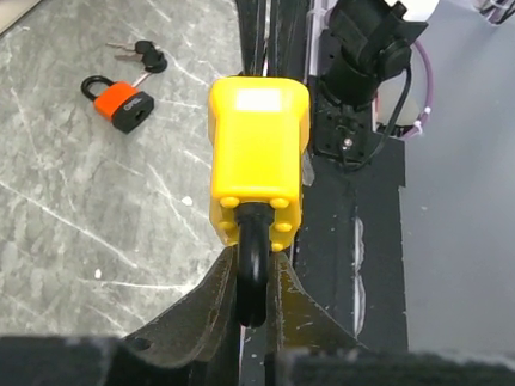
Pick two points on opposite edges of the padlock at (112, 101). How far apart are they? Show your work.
Real span ≈ 4.2 cm
Endpoints: (101, 114), (128, 84)
Apparent span = sqrt((128 - 101)^2 + (114 - 84)^2) = 40 px
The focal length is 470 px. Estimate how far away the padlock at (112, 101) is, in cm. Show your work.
Distance from the camera = focal length * real span / apparent span = 470 * 4.2 / 40 = 49.4 cm
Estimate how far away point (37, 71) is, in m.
0.477
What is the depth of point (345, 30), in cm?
46.6
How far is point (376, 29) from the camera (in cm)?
44.2
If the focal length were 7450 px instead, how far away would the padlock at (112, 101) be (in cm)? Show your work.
Distance from the camera = focal length * real span / apparent span = 7450 * 4.2 / 40 = 782.2 cm
